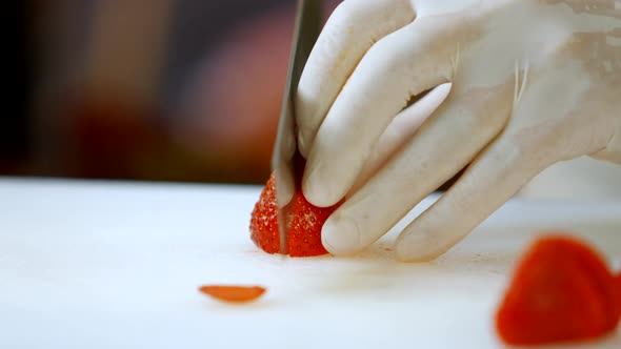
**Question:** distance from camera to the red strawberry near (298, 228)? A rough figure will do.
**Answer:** 15 inches

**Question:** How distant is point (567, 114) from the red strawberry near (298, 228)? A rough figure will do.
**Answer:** 4 inches

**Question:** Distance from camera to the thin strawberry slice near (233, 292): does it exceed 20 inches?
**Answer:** no

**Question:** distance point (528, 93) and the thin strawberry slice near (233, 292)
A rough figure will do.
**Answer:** 5 inches

